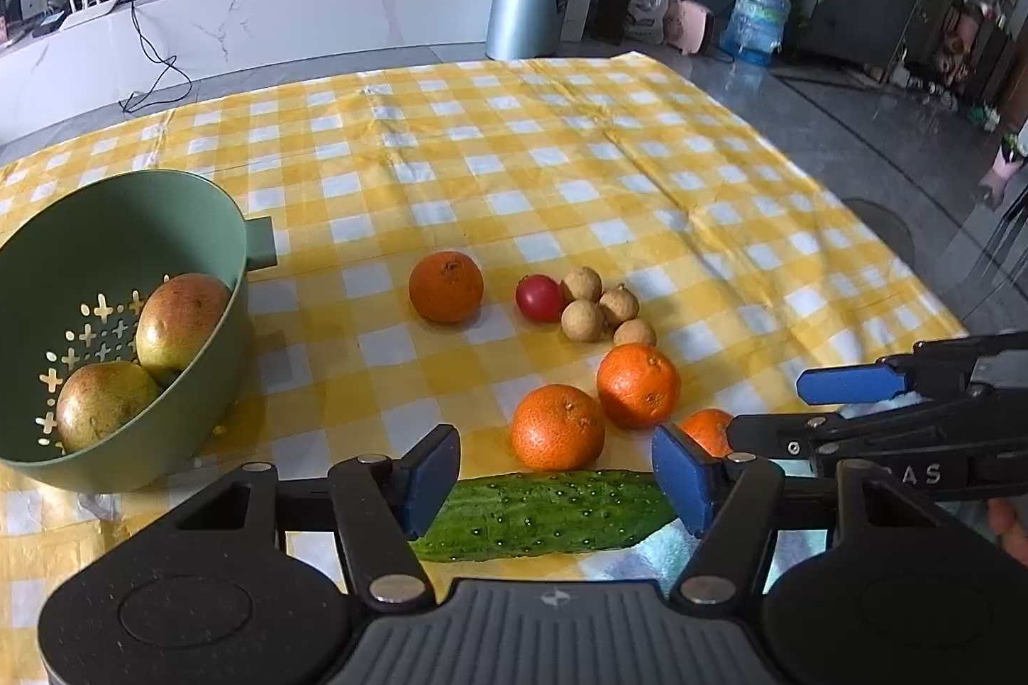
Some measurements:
straight-line distance the orange at (x=557, y=422) to the cucumber at (x=609, y=509): 48 mm
straight-line distance the green colander at (x=144, y=227) to the red tomato at (x=538, y=294): 262 mm
object width the red tomato: 29 mm
